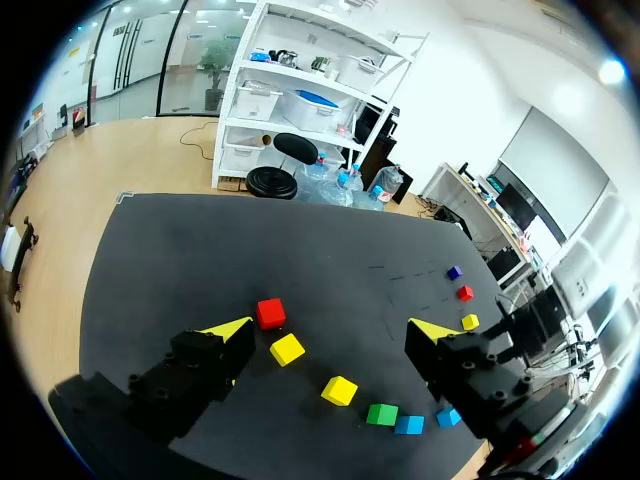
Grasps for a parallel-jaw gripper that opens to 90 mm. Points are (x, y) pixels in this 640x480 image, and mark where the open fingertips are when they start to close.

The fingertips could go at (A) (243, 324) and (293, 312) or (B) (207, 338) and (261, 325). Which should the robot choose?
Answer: A

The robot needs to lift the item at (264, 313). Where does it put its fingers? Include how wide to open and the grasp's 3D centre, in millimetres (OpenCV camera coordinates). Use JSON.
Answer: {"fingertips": [[250, 320], [286, 313]], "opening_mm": 53, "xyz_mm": [-81, 98, 264]}

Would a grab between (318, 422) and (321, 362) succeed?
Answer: No

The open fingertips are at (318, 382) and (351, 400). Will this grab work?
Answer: Yes

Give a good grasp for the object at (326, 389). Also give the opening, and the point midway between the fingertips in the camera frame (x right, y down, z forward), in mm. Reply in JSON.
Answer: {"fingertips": [[311, 380], [357, 402]], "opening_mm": 73, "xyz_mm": [7, 192, 225]}

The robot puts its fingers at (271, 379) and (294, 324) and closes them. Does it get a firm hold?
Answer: Yes

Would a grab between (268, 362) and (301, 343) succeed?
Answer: Yes

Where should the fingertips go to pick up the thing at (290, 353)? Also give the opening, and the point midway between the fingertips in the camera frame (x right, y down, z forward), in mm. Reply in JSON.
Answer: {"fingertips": [[267, 363], [300, 341]], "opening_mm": 55, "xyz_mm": [-57, 138, 240]}

